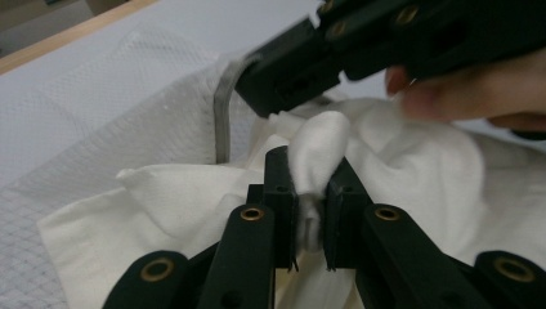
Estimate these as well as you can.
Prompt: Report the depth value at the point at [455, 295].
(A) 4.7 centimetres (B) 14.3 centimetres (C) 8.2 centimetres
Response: (A)

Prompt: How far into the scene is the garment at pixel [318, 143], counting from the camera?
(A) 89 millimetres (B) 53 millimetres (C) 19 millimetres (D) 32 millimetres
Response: (A)

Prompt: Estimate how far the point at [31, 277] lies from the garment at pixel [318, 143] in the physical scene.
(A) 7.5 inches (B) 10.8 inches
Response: (A)

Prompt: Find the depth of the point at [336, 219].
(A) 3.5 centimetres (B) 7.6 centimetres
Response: (B)

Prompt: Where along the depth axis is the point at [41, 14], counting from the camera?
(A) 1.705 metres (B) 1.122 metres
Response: (B)

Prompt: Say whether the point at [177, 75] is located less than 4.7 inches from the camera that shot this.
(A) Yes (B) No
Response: (B)

